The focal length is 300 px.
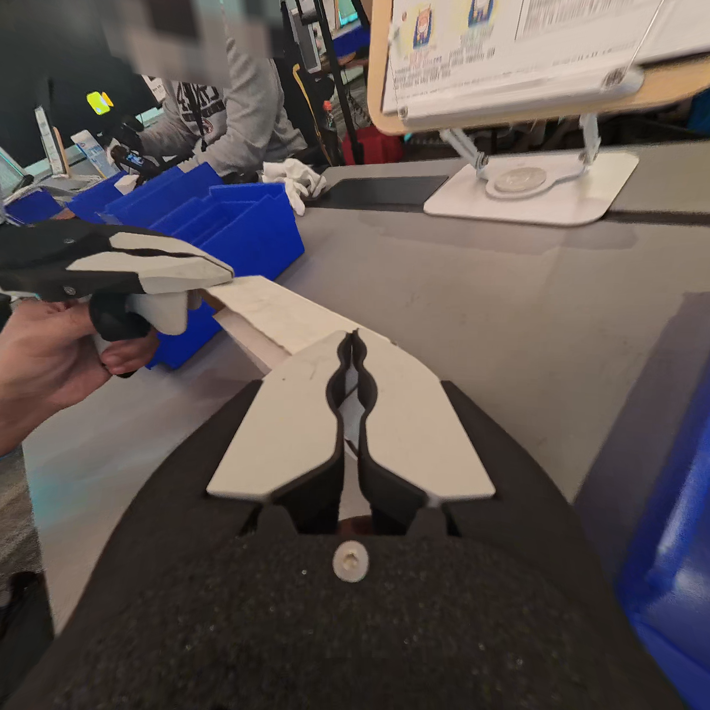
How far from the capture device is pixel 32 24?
2380mm

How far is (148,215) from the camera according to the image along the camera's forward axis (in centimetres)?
75.7

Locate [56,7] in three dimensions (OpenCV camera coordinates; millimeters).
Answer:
(-2436, -2832, 2431)

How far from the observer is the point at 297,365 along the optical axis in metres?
0.101

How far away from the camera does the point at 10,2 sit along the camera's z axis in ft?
7.489

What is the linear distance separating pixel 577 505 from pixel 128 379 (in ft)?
1.634

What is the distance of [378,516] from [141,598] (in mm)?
180

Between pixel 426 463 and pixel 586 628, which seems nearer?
pixel 586 628

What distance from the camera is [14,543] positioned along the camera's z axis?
116.3cm

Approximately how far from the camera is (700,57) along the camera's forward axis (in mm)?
205

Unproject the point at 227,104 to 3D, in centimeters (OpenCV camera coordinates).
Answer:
(-42.5, -83.8, 99.4)

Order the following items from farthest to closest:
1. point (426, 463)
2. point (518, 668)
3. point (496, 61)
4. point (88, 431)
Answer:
point (88, 431) > point (496, 61) > point (426, 463) > point (518, 668)

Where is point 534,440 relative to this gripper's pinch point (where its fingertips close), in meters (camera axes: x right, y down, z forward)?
(0.125, 0.069, 0.062)

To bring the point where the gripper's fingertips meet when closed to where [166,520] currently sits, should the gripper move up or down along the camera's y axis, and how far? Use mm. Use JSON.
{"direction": "down", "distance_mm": 42}

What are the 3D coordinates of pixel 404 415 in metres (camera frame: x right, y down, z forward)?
(0.014, 0.017, 0.083)

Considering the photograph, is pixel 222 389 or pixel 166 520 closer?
pixel 166 520

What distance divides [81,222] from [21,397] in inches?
5.42

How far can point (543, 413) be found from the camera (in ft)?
0.707

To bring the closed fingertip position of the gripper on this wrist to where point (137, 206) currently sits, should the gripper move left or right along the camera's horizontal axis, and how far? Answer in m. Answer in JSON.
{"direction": "left", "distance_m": 0.533}

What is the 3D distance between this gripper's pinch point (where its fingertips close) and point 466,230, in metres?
0.323

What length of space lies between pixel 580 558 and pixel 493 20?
1.353 feet

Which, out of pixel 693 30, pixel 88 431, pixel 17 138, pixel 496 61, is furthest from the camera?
pixel 17 138

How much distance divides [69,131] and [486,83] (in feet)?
13.284

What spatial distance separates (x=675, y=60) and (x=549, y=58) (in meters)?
0.086

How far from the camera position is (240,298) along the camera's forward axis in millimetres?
202

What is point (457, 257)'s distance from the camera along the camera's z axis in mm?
359

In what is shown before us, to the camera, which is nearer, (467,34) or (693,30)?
(693,30)
